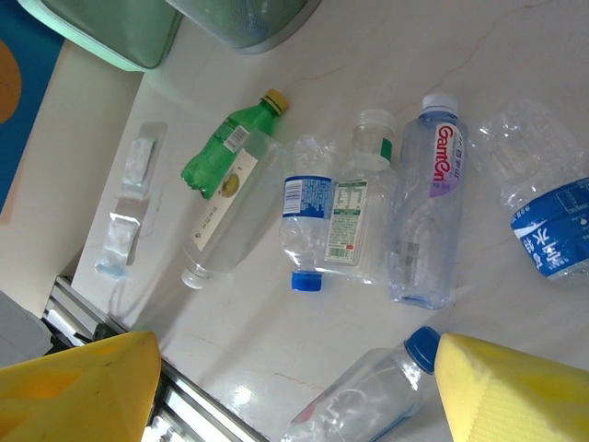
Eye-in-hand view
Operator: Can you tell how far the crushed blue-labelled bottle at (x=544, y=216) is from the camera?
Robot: about 23.1 centimeters
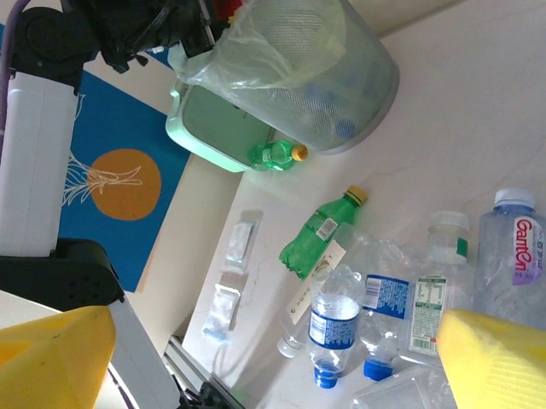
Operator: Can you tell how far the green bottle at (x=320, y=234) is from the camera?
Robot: about 48.1 centimeters
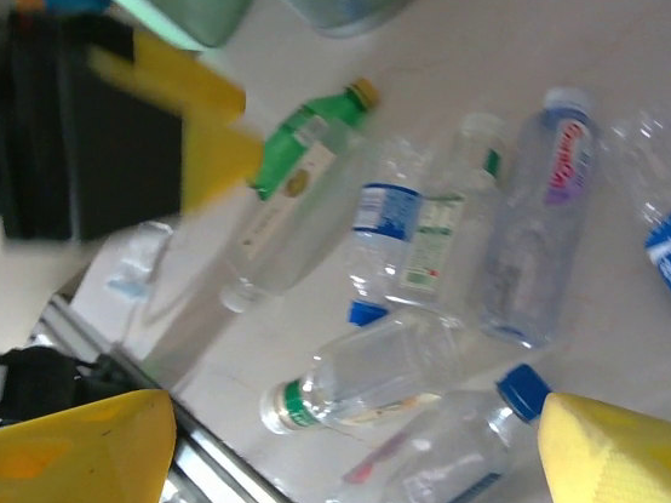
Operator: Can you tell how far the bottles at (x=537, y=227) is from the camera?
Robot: about 29.9 centimeters
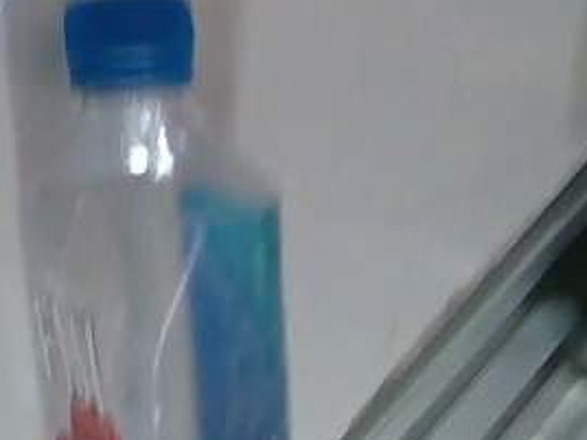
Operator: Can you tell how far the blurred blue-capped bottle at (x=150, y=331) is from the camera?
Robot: about 19.3 centimeters
